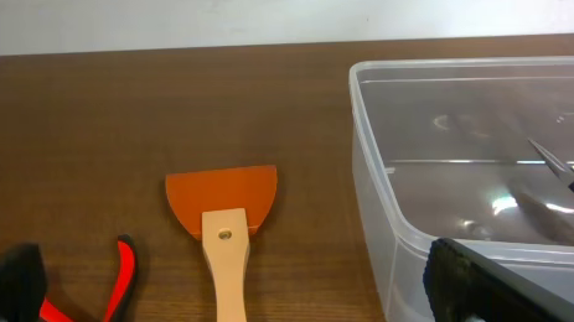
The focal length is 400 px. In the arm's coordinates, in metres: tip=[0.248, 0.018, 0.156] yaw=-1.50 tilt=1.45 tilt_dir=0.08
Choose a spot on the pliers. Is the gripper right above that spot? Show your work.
Pliers: pixel (53, 317)
Where the gripper would land: below the image
Gap right in the image ≈ -0.126 m
Gap up in the image ≈ 0.081 m
Image right, in the arm's axes = (cos(yaw), sin(yaw)) = (cos(-1.50), sin(-1.50)) = (0.071, -0.997)
Image up, in the arm's axes = (-sin(yaw), cos(yaw)) = (0.997, 0.071)
Move = gap right × image right + gap up × image up = -0.126 × (0.071, -0.997) + 0.081 × (0.997, 0.071) = (0.072, 0.131) m
Goal = tip + move = (0.248, 0.018) + (0.072, 0.131) = (0.320, 0.149) m
Distance to move = √(0.072² + 0.131²) = 0.149 m
Lined up (within 0.02 m)? 0.149 ≥ 0.02, so no
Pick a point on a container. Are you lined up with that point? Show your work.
Container: pixel (455, 181)
Where the gripper would land: below the image
Gap right in the image ≈ 0.178 m
Gap up in the image ≈ 0.199 m
Image right, in the arm's axes = (cos(yaw), sin(yaw)) = (cos(-1.50), sin(-1.50)) = (0.071, -0.997)
Image up, in the arm's axes = (-sin(yaw), cos(yaw)) = (0.997, 0.071)
Move = gap right × image right + gap up × image up = 0.178 × (0.071, -0.997) + 0.199 × (0.997, 0.071) = (0.211, -0.163) m
Goal = tip + move = (0.248, 0.018) + (0.211, -0.163) = (0.459, -0.145) m
Distance to move = √(0.211² + (-0.163)²) = 0.267 m
Lined up (within 0.02 m)? 0.267 ≥ 0.02, so no
